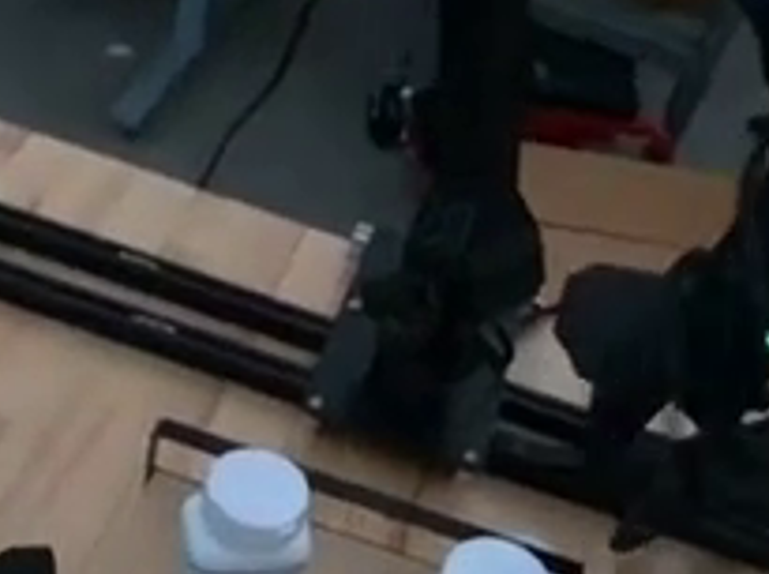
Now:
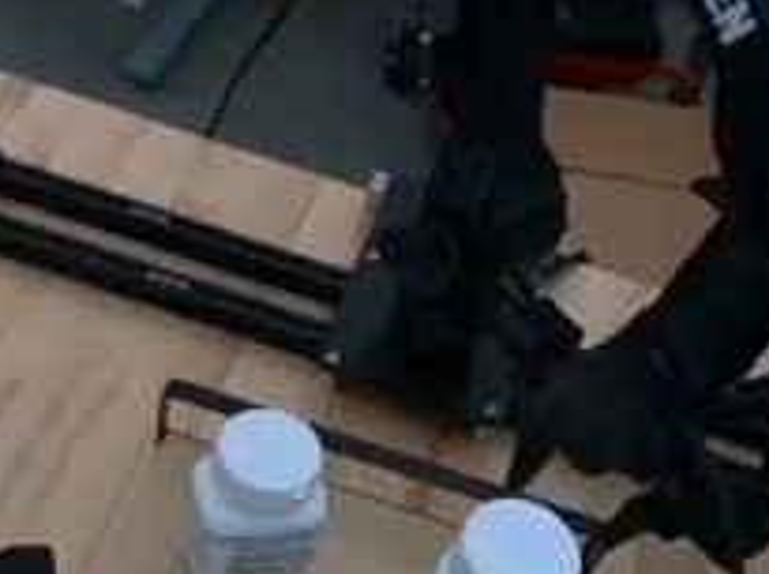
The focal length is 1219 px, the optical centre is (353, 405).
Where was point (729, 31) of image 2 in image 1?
moved
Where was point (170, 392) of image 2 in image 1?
[159, 431]
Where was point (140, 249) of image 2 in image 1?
[128, 293]
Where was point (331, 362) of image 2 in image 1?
[315, 406]
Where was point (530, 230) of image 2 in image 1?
[508, 282]
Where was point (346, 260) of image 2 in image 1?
[330, 308]
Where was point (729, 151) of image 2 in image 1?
moved
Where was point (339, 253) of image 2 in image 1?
[323, 301]
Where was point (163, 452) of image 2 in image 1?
[151, 489]
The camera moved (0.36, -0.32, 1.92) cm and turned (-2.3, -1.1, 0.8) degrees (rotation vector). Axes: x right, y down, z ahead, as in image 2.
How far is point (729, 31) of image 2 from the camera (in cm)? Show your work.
Same point in image 1: it moved, so can't triangulate
Depth ~ 51.8 cm
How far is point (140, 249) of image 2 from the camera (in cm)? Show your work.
Same point in image 1: (128, 293)
Lens distortion: small
Without the rotation = (128, 293) rotated by (2.3, 1.1, -0.8) degrees = (149, 247)
Disparity in x = 149 - 140 = 9 px, too small to triangulate
Depth ~ 84.2 cm
